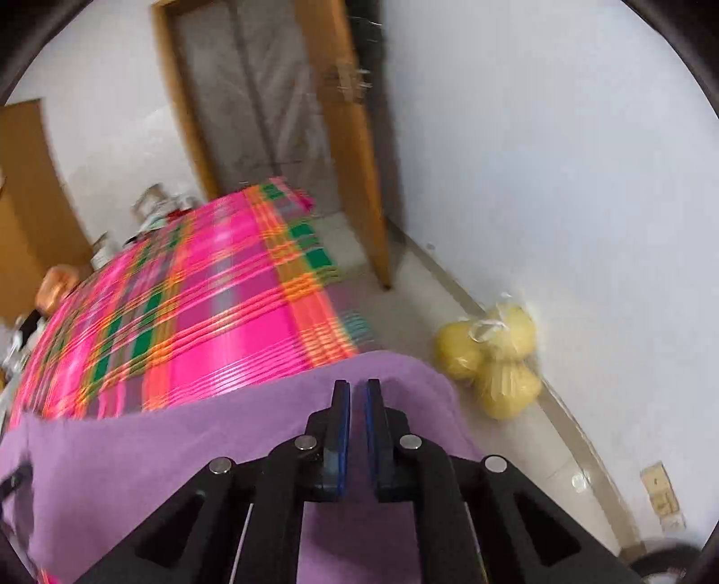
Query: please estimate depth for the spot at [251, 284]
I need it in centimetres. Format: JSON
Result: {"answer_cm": 25.0}
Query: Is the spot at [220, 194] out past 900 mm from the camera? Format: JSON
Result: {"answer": true}
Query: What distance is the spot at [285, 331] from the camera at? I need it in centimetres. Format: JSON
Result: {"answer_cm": 19.7}
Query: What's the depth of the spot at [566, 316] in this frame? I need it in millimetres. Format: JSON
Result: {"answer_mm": 547}
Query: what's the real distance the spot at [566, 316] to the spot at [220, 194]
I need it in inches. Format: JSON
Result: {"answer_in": 71.7}
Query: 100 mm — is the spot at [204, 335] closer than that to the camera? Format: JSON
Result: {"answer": false}
